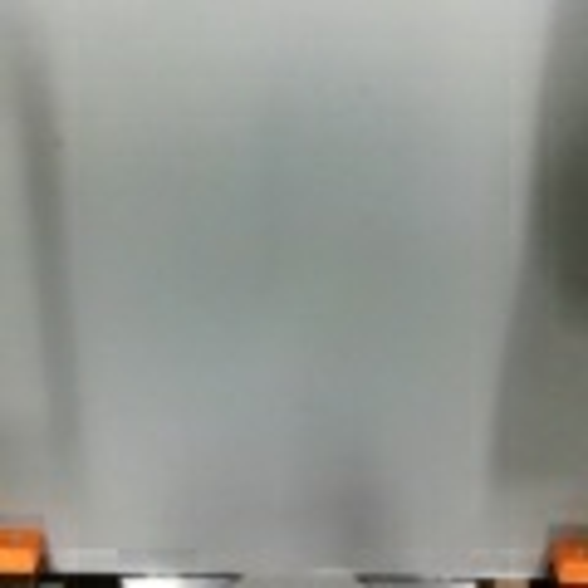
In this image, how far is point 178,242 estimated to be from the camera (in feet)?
1.054

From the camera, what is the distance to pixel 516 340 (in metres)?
0.338

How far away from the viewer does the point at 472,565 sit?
388 millimetres

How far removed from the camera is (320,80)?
301mm

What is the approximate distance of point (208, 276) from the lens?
1.071 feet

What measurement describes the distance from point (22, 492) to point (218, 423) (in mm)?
104

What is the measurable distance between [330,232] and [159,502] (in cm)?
16.3

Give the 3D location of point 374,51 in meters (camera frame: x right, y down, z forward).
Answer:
(0.023, -0.106, 0.298)

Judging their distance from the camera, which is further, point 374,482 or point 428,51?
point 374,482

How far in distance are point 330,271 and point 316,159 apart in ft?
0.161

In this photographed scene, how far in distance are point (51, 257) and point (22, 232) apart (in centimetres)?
1.5

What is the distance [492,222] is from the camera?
12.52 inches

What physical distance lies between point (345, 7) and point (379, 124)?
4.6 centimetres

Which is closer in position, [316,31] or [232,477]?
[316,31]

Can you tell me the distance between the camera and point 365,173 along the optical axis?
12.29 inches

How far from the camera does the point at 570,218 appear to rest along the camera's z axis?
317 mm

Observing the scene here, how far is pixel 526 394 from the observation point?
0.349 m

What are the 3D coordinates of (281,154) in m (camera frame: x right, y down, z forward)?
(-0.015, -0.068, 0.310)

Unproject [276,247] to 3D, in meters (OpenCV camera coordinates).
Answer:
(-0.018, -0.030, 0.322)

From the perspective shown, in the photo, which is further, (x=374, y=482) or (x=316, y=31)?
(x=374, y=482)

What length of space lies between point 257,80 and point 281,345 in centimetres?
11.5
